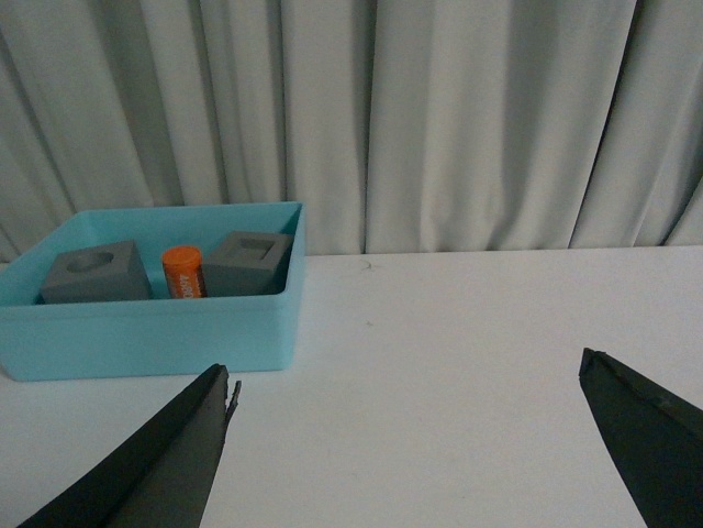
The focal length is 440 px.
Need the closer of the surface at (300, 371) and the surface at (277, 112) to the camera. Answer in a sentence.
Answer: The surface at (300, 371) sits closer.
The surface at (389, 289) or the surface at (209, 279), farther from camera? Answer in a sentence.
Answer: That's the surface at (389, 289).
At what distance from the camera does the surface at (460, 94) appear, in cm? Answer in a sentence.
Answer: It's 57.2 cm away.
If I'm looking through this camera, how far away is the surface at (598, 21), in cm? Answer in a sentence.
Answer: It's roughly 51.1 cm from the lens.
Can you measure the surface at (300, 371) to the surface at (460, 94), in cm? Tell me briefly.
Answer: ~40.6 cm
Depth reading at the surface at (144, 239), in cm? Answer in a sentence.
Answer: The camera is 63.2 cm from the surface at (144, 239).
